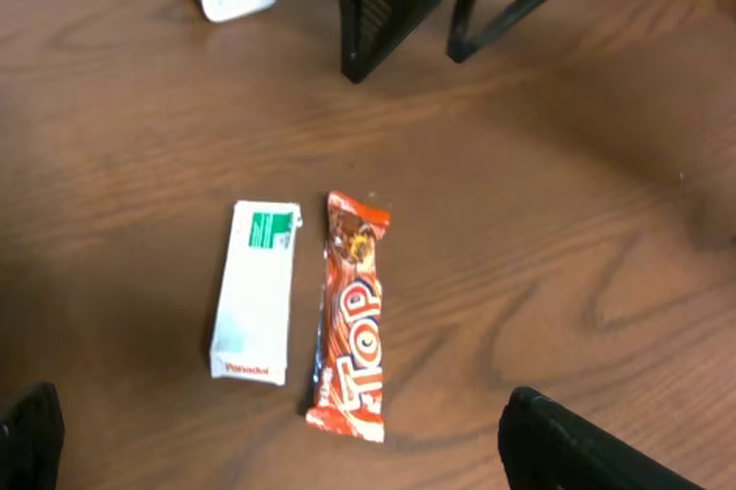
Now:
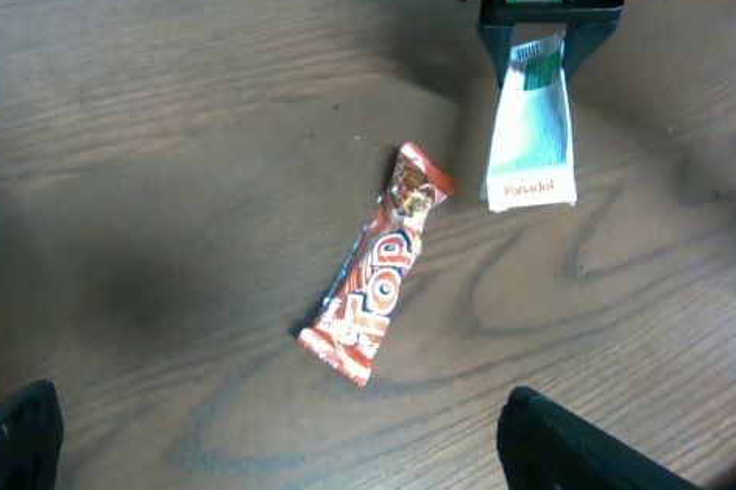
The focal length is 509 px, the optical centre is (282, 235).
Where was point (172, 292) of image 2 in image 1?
[196, 352]
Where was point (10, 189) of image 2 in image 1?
[41, 254]
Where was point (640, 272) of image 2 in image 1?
[661, 320]
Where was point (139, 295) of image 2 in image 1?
[164, 355]
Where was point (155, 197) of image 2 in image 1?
[178, 258]
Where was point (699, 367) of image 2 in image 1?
[732, 419]
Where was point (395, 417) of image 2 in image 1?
[420, 475]
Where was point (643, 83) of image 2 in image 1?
[650, 131]
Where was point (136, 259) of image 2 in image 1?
[161, 320]
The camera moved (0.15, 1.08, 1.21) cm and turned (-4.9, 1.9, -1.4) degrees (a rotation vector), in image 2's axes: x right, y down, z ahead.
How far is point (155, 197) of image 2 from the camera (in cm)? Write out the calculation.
Same point in image 1: (178, 258)
Lens distortion: small
Without the rotation = (178, 258) rotated by (4.9, -1.9, 1.4) degrees = (160, 212)
Parallax in y = 212 - 197 = 15 px
Pixels from centre = 212 - 235 = -23 px
Depth = (focal length × move down - pixels from centre × move ahead) / parallax = (509 × 1.08 - (-23) × 1.21) / 15 = (549.72 - (-27.83)) / 15 = 577.55 / 15 = 38.5 cm
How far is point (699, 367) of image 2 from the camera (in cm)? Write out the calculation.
Same point in image 1: (732, 419)
Lens distortion: small
Without the rotation = (732, 419) rotated by (4.9, -1.9, 1.4) degrees = (688, 377)
Parallax in x = 688 - 699 = -11 px
Pixels from centre = 688 - 282 = 406 px
Depth = (focal length × move right - pixels from centre × move ahead) / parallax = (509 × 0.15 - 406 × 1.21) / (-11) = (76.35 - 491.26) / (-11) = -414.91 / (-11) = 37.7 cm
